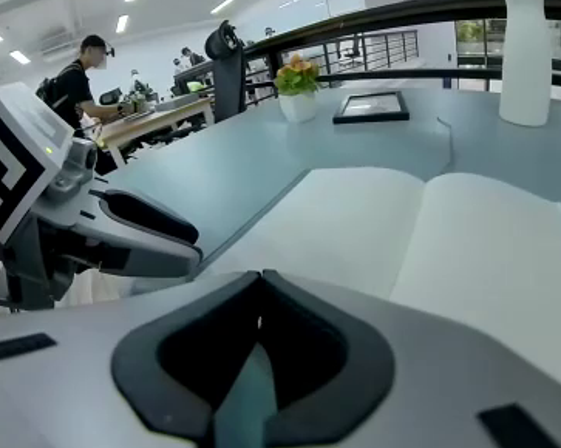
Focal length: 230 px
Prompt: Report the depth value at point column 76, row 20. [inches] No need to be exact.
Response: 92 inches

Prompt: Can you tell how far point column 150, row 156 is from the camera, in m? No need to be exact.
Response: 0.54 metres

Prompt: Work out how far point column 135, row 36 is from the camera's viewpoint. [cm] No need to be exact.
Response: 330 centimetres

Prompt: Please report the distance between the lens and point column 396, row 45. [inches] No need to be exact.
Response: 157 inches

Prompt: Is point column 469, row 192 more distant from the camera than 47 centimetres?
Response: no

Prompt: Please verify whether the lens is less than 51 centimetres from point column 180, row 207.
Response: yes

